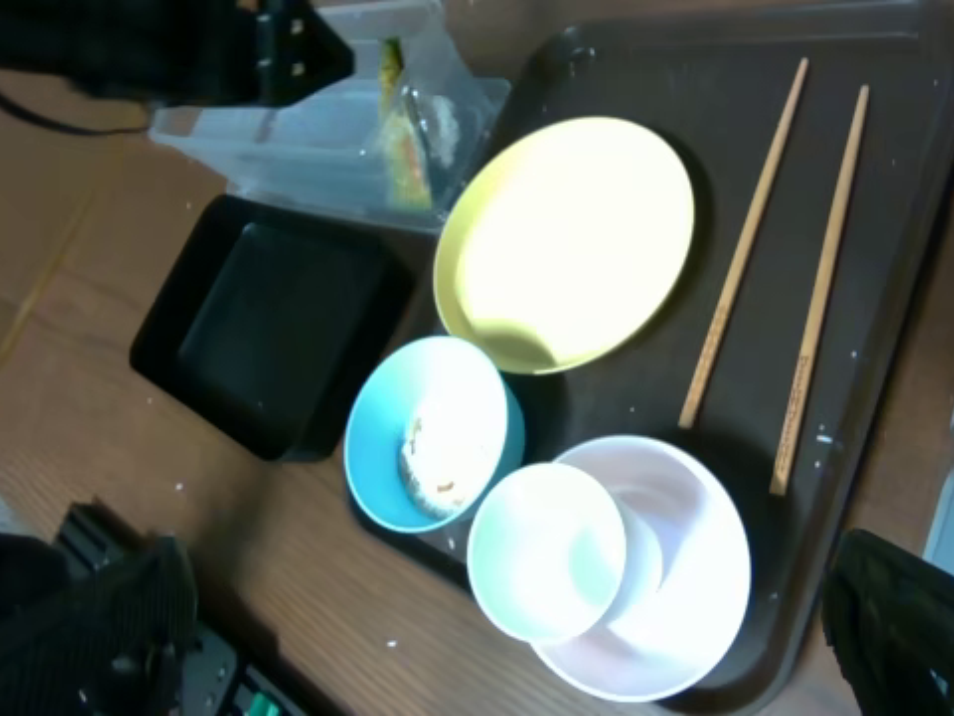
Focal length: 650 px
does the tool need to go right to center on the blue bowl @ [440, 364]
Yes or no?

no

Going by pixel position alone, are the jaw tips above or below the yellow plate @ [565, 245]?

below

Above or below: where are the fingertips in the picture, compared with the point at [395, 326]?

below

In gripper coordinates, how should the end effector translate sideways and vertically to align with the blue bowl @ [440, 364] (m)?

0.040 m left, 0.108 m down

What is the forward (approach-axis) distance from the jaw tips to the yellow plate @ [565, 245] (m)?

about 0.349 m

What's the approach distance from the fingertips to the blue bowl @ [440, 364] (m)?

about 0.306 m

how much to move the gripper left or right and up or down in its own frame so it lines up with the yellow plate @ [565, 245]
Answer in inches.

1.6 in right, 1.6 in down

